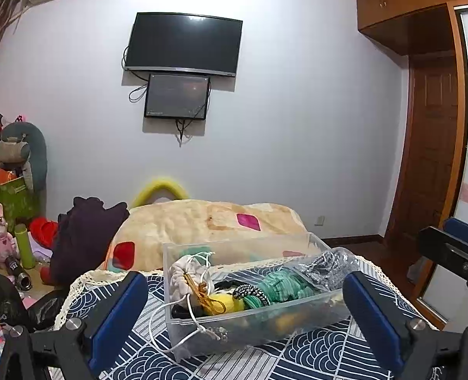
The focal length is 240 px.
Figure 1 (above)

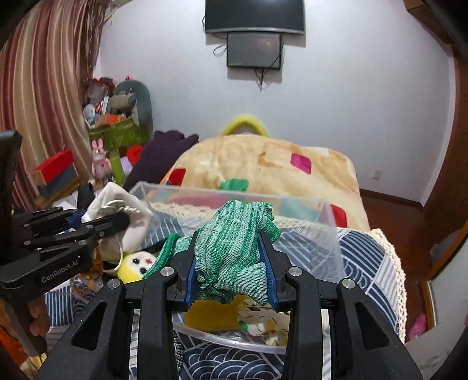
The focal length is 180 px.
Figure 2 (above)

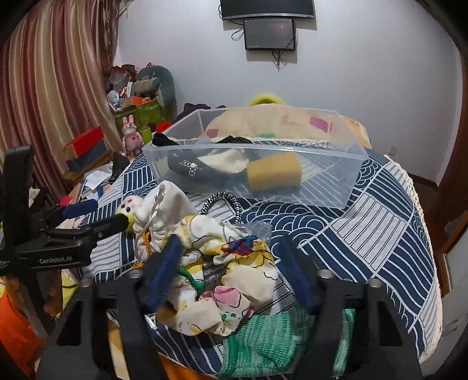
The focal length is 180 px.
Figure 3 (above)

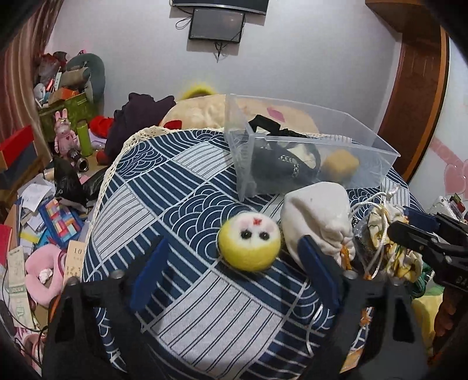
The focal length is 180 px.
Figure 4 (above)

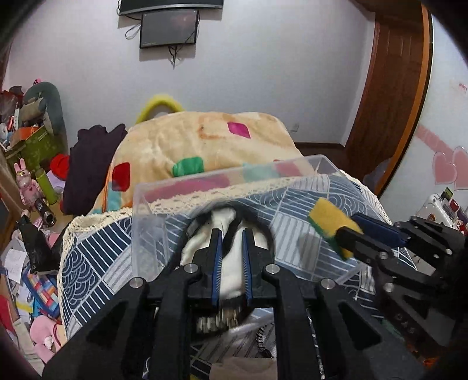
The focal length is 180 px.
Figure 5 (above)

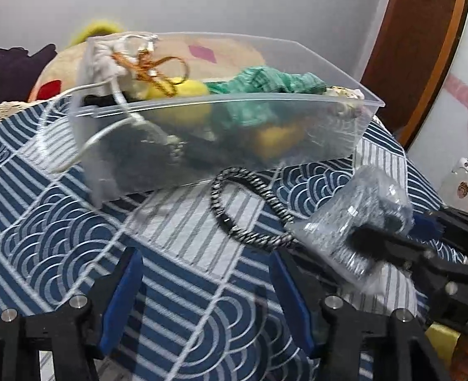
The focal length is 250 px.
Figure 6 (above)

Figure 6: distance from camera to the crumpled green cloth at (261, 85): 0.19 metres
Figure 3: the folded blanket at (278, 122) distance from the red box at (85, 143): 1.04 metres
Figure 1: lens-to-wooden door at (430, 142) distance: 1.54 metres
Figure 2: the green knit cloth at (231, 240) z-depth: 0.10 metres
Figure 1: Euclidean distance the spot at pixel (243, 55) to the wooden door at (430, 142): 1.73 metres
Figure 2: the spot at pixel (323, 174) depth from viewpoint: 0.59 metres
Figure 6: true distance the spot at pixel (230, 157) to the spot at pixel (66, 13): 1.47 metres
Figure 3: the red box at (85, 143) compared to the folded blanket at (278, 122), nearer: the folded blanket
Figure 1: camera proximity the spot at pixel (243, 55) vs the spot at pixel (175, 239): the spot at pixel (175, 239)
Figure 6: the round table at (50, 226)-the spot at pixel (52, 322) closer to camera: the spot at pixel (52, 322)
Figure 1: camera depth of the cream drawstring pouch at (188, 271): 0.27 metres
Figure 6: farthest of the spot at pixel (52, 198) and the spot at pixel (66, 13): the spot at pixel (66, 13)
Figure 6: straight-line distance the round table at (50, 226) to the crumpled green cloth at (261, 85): 0.19 metres
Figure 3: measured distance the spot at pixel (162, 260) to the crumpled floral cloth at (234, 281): 0.04 metres
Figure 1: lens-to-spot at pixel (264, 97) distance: 1.57 metres
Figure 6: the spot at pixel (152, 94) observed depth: 0.14 metres
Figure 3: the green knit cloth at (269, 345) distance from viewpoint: 0.08 metres
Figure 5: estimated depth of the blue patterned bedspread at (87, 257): 0.17 metres
